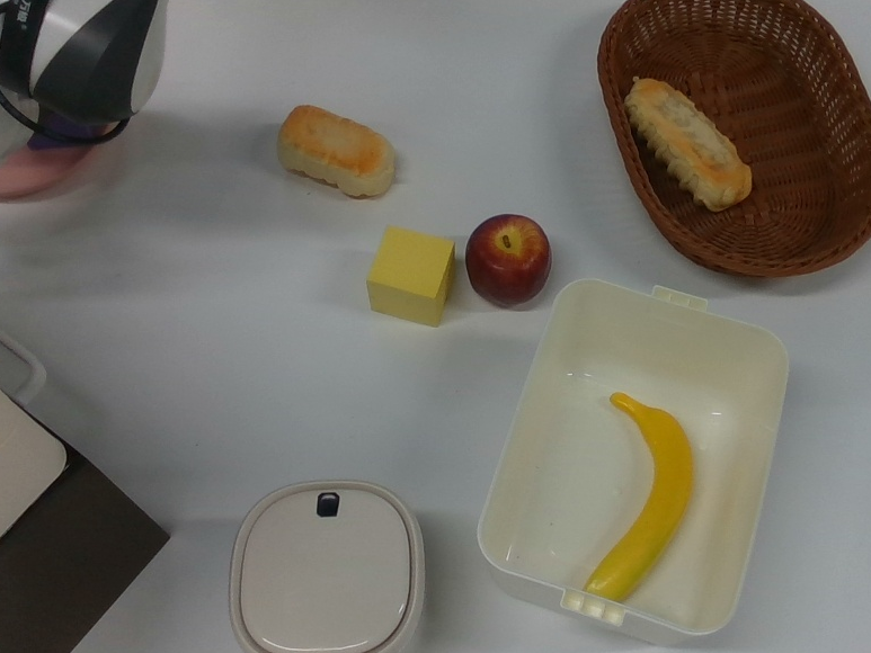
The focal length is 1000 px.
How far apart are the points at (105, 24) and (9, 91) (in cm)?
13.5
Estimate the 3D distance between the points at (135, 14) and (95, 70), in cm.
4.6
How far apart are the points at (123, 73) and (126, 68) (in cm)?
0.4
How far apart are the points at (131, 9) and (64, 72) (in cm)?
6.0
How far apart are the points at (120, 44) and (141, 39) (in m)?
0.018
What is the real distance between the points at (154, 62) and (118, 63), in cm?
3.2
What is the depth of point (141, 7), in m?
0.665
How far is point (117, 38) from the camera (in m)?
0.654
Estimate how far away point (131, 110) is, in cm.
69.9
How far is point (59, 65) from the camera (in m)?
0.653
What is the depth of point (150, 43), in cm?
67.7
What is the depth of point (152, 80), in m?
0.692
